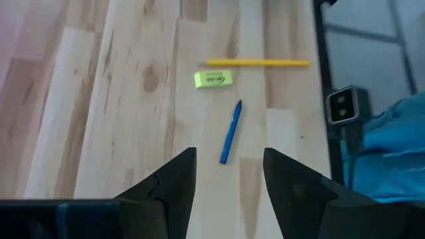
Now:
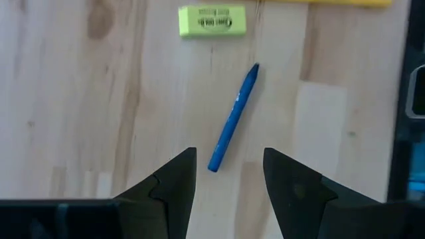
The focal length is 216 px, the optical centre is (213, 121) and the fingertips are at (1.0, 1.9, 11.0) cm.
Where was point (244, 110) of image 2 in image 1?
[237, 126]
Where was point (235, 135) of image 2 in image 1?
[233, 140]
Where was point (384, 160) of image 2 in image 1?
[325, 151]
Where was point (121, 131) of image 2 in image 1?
[166, 144]
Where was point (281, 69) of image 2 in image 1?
[254, 102]
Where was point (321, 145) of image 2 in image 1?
[285, 144]
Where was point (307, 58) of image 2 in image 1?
[268, 96]
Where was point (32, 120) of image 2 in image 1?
[114, 140]
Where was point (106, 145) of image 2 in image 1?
[157, 152]
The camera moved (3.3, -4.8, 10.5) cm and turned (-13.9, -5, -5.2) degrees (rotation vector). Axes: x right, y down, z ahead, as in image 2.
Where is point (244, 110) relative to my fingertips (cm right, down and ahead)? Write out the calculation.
Same point in image 1: (237, 126)
Lens distortion: small
Corrected for the turn = (237, 126) rotated by (13.9, 5, 5.2) degrees = (259, 76)
Parallax in y = 76 - 110 = -34 px
Pixels from centre = 76 - 121 = -45 px
Depth = (focal length * move down - pixels from centre * move ahead) / parallax = (216 * (-4.8) - (-45) * 10.5) / (-34) = (-1036.8 - (-472.5)) / (-34) = -564.3 / (-34) = 16.6 cm
Right of the camera = (x - centre x) * depth / focal length = (244 - 213) * 16.6 / 216 = 2.4 cm
Down from the camera = (y - centre y) * depth / focal length = (110 - 121) * 16.6 / 216 = -0.8 cm
From the fingertips = (right, down, depth) - fingertips = (2.4, -0.8, 16.6) - (1.0, 1.9, 11.0) = (1.4, -2.7, 5.6) cm
If I closed now, would that point be between the fingertips? no
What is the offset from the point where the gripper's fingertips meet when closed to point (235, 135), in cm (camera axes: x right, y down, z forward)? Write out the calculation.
Same point in image 1: (233, 140)
Lens distortion: small
Corrected for the turn = (233, 140) rotated by (13.9, 5, 5.2) degrees = (253, 90)
Parallax in y = 90 - 135 = -45 px
Pixels from centre = 90 - 121 = -31 px
Depth = (focal length * move down - pixels from centre * move ahead) / parallax = (216 * (-4.8) - (-31) * 10.5) / (-45) = (-1036.8 - (-325.5)) / (-45) = -711.3 / (-45) = 15.8 cm
Right of the camera = (x - centre x) * depth / focal length = (235 - 213) * 15.8 / 216 = 1.6 cm
Down from the camera = (y - centre y) * depth / focal length = (135 - 121) * 15.8 / 216 = 1.0 cm
From the fingertips = (right, down, depth) - fingertips = (1.6, 1.0, 15.8) - (1.0, 1.9, 11.0) = (0.6, -0.9, 4.8) cm
If I closed now, would that point be between the fingertips? no
